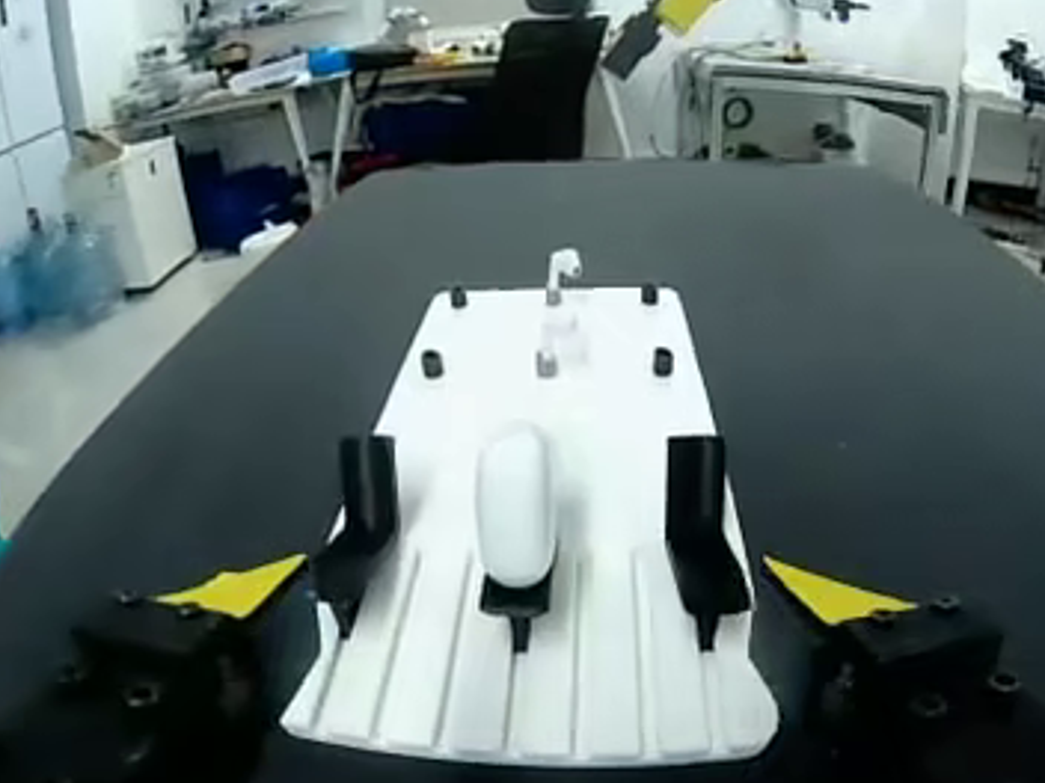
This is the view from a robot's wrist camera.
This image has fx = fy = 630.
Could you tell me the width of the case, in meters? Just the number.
0.023
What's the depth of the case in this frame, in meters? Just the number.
0.181
